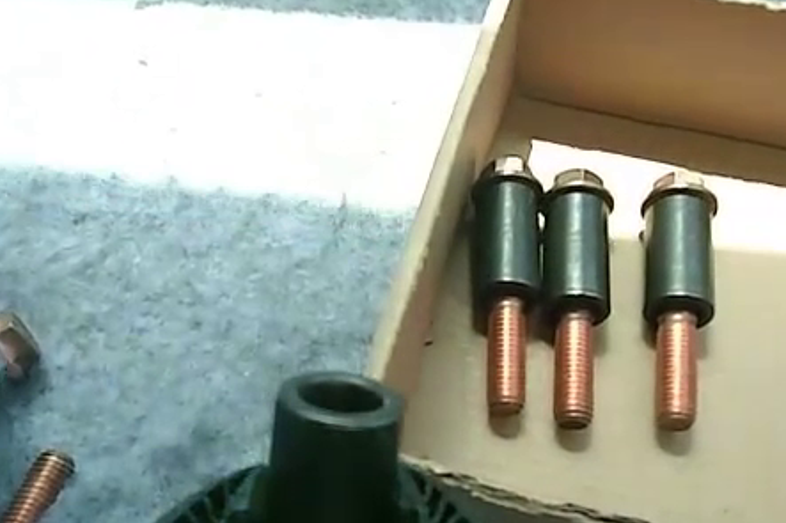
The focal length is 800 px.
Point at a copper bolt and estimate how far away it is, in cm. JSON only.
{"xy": [508, 327], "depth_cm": 20.8}
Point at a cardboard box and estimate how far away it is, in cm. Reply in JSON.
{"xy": [767, 516], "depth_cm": 19.3}
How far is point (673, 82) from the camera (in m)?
0.24
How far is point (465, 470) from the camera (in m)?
0.20
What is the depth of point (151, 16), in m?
0.29
